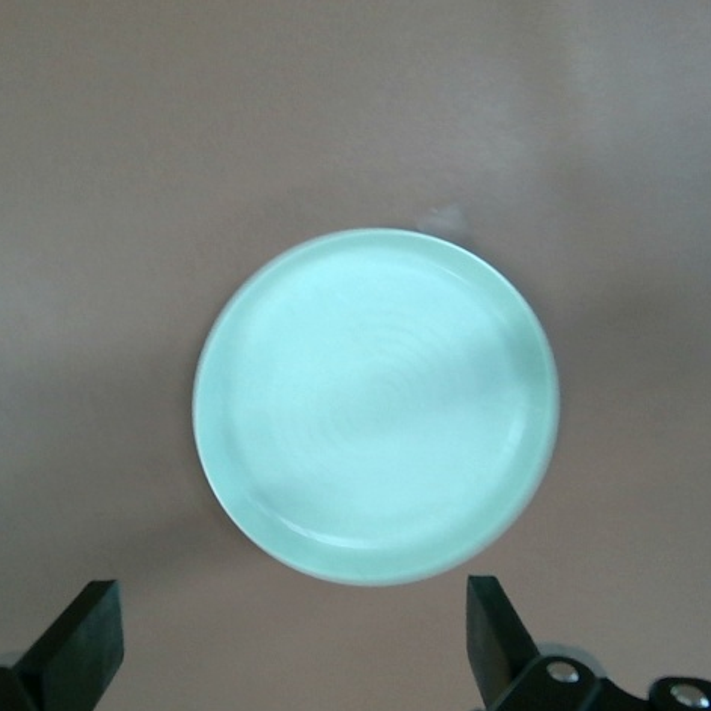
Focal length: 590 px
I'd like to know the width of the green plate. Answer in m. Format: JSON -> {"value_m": 0.189}
